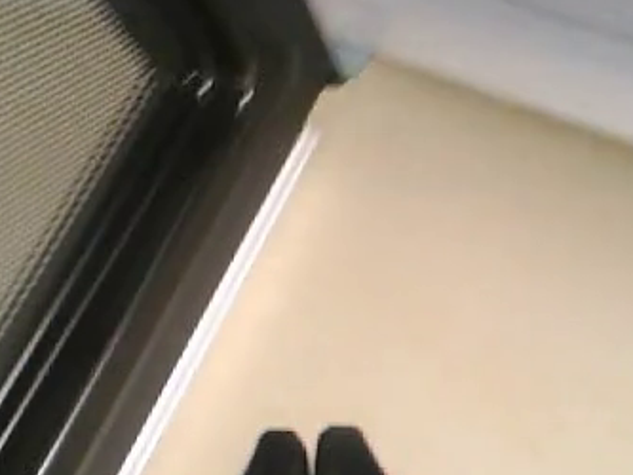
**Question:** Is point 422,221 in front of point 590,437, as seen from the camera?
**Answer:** No

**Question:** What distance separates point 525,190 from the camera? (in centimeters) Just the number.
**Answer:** 33.1

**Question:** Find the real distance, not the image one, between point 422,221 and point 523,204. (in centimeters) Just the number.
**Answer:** 3.6

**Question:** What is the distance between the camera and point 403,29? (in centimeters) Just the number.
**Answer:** 32.6

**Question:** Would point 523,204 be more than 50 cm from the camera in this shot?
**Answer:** No

